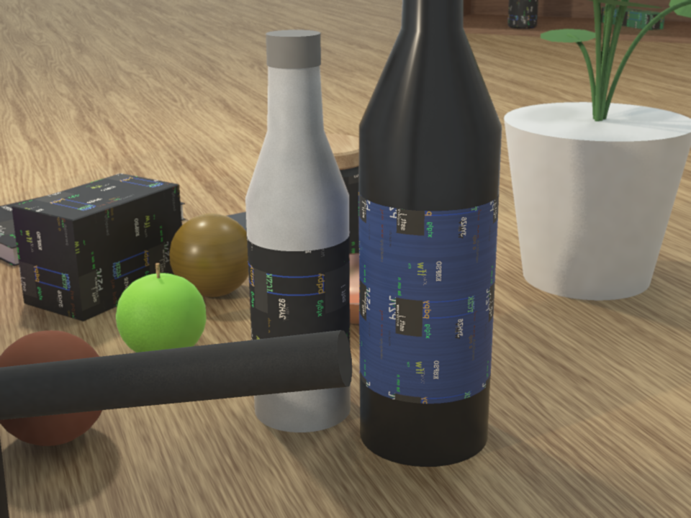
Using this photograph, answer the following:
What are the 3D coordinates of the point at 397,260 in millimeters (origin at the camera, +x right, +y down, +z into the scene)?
(27, 1, 520)

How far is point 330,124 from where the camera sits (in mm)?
1412

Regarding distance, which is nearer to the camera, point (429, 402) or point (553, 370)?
point (429, 402)

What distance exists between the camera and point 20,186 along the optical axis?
111.4 cm

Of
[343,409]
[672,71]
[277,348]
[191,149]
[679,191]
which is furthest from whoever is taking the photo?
[672,71]

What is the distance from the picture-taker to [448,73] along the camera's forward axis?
49.6cm

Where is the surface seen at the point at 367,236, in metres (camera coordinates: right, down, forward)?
(0.012, -0.012, 0.532)

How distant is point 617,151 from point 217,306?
325 millimetres

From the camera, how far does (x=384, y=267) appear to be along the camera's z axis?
0.526 m

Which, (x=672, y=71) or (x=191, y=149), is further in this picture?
(x=672, y=71)

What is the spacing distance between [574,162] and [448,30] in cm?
26.8

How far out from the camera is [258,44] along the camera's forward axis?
7.194ft

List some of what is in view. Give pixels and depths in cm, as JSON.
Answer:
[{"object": "box", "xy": [94, 242], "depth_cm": 74.8}]

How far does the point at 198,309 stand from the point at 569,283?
298 mm

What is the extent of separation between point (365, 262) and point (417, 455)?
0.113 m

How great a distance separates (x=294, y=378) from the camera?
14.69 inches

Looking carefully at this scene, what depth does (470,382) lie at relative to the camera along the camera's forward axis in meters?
0.547

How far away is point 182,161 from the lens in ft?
3.988
